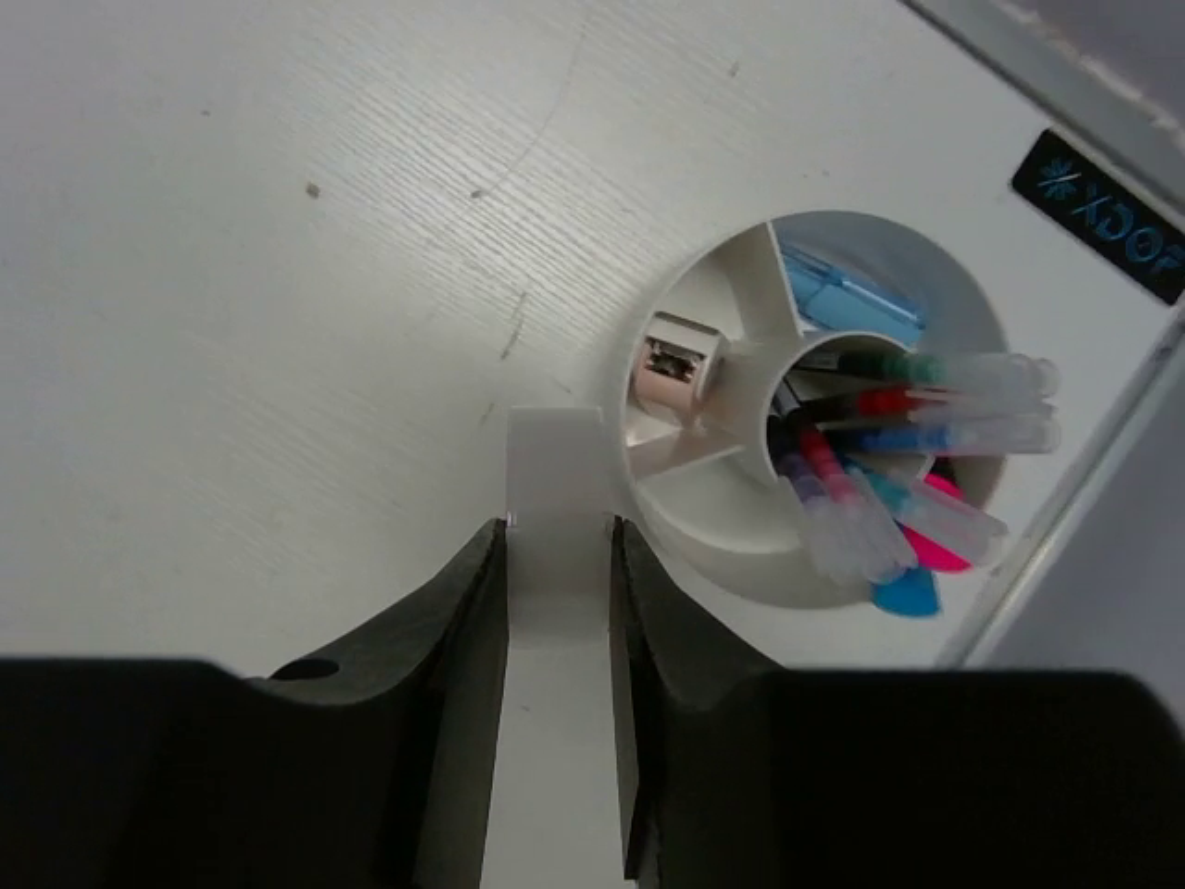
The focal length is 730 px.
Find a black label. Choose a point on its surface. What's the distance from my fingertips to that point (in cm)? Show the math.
Where the fingertips would meet: pixel (562, 536), depth ≈ 14.9 cm
Black label: pixel (1056, 176), depth ≈ 34.9 cm
Ahead = object depth - fingertip depth = 34.9 - 14.9 = 20.0 cm
Right of the fingertips ≈ 23.2 cm
Down from the fingertips ≈ -15.2 cm
Distance = √(ahead² + right² + down²) = √(20.0² + 23.2² + (-15.2)²) = 34.2 cm
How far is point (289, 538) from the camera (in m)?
0.35
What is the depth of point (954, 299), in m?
0.28
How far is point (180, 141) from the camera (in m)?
0.32
